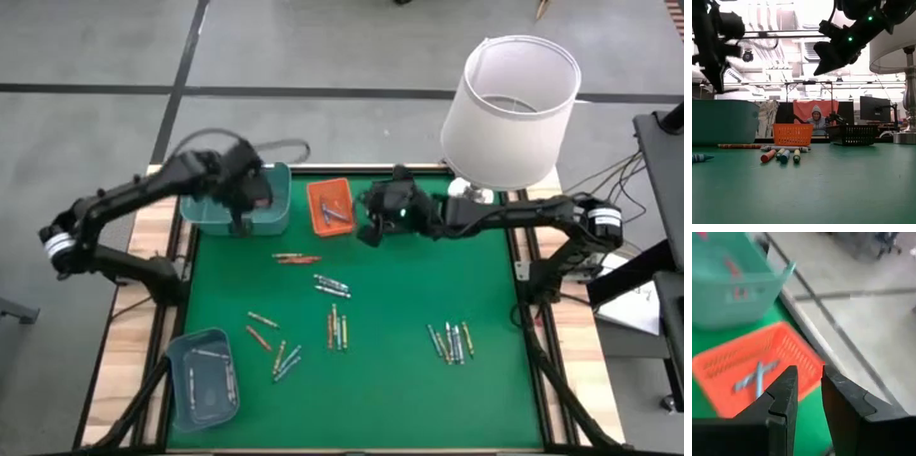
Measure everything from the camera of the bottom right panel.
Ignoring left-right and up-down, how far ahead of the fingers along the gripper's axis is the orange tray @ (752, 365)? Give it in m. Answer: ~0.190 m.
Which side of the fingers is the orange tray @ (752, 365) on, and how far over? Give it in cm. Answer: Left by 7.7 cm.
